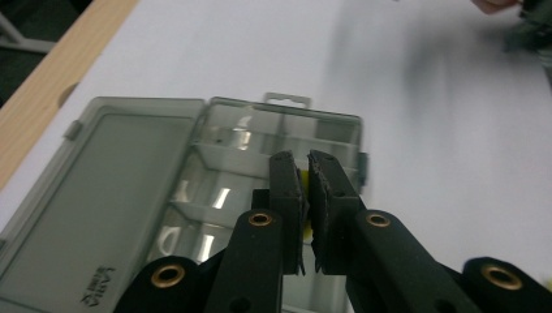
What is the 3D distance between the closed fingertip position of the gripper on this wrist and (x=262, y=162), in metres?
0.12

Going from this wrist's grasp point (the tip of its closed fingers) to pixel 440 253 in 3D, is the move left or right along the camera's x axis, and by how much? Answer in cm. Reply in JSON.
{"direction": "right", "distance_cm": 11.8}

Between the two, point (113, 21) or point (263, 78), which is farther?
point (113, 21)

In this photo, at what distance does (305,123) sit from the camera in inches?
9.78

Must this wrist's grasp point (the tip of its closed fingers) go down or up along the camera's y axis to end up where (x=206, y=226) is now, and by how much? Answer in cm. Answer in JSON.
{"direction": "down", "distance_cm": 5.0}

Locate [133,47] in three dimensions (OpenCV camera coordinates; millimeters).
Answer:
(-177, -135, 348)

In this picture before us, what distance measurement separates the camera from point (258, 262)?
57 millimetres

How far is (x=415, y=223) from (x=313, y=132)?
0.11m

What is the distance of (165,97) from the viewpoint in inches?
12.11

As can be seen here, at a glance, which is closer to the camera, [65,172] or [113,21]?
[65,172]

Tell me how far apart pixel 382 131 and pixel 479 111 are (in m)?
0.10

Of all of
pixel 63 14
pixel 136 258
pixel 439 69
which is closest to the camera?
pixel 136 258

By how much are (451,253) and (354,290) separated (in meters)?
0.19

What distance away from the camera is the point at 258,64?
32.4 cm

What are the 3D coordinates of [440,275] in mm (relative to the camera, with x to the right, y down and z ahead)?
(31, 22, 53)

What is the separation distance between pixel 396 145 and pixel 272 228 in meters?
0.23

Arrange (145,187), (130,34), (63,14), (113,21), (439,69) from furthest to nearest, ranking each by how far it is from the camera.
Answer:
(63,14) > (113,21) > (130,34) > (439,69) > (145,187)

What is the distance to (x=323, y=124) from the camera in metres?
0.24

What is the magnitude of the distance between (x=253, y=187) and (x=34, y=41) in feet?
5.97

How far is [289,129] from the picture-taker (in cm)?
26.0

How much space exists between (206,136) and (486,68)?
30.6 centimetres

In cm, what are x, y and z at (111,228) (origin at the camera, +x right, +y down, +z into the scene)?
(-13.9, 6.1, 23.6)

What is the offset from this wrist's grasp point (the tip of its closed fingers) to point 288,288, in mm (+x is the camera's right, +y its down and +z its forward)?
(-1, 90, 94)

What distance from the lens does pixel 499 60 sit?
0.31 m

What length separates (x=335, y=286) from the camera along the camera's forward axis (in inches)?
8.16

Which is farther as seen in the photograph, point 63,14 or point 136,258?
point 63,14

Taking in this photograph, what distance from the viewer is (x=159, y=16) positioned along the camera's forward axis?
14.71 inches
